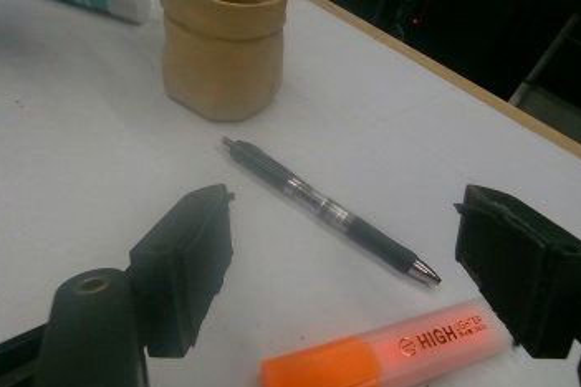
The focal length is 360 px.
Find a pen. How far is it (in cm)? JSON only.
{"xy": [330, 212], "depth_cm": 19.9}
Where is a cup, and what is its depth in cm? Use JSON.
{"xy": [222, 50], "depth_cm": 20.7}
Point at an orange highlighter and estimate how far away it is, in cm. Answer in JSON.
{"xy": [379, 351], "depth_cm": 14.0}
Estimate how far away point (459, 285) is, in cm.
19.4
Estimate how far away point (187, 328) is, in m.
0.07
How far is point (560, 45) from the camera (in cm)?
133.9
